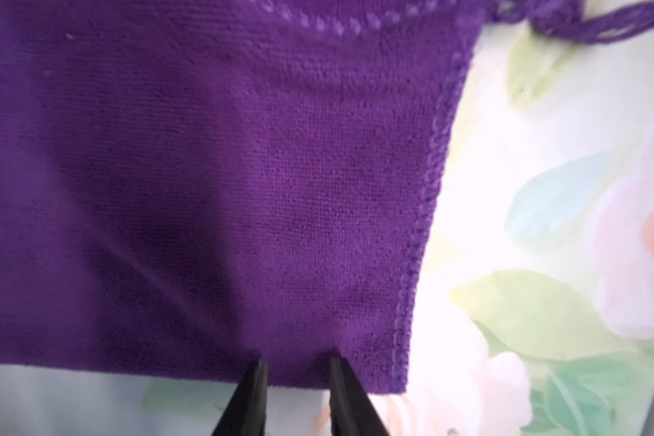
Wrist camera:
### Break down the path from the hand to the purple cloth located at (179,145) into its three gripper-frame parts.
left by 0.035 m / up by 0.065 m / forward by 0.014 m

